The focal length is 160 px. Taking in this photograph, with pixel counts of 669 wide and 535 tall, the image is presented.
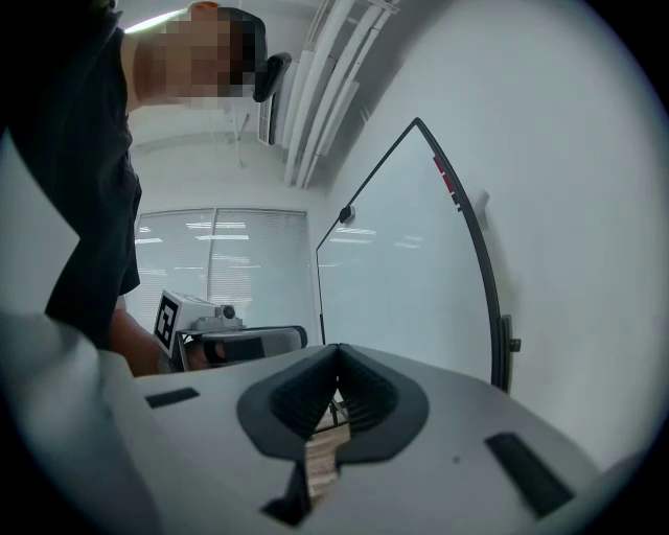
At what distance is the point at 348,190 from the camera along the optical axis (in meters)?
1.469

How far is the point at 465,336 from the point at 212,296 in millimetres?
1873

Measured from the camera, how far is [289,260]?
169.3 centimetres

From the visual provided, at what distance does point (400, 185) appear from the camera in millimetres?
456

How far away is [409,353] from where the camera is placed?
0.435 metres

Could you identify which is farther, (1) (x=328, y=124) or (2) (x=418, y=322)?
(1) (x=328, y=124)

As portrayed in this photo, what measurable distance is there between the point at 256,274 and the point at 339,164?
1.548 meters

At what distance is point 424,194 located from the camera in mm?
375

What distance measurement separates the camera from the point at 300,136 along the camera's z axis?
125.8 centimetres

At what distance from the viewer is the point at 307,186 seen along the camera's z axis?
196.6cm

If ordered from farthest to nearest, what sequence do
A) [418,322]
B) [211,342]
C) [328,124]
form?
[328,124] > [418,322] > [211,342]

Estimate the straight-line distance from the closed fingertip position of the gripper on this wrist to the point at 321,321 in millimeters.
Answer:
1267

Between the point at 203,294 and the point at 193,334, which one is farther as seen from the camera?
the point at 203,294

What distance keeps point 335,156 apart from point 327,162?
9.45 inches

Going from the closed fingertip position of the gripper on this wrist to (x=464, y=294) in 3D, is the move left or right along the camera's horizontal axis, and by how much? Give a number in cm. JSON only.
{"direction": "right", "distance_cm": 29.0}

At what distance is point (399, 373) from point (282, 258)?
5.658 ft

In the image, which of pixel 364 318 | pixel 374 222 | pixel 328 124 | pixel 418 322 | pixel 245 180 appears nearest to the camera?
pixel 418 322

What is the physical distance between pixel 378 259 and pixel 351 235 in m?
0.255

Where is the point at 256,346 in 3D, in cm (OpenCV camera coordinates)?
(-7.2, 7.3, 12.7)

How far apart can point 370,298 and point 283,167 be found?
83.96 inches

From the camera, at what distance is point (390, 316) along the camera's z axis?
20.73 inches

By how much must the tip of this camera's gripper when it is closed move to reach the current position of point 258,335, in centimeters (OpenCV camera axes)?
(-6.4, 1.1, 2.4)

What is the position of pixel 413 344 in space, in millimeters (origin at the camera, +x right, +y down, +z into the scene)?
(236, 235, 422)

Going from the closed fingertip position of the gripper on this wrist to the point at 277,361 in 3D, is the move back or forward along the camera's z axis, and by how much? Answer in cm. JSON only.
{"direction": "back", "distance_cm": 2.7}

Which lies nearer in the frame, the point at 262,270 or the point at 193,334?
the point at 193,334

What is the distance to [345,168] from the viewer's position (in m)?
1.514

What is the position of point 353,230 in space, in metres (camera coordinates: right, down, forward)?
(0.091, -0.178, 0.761)
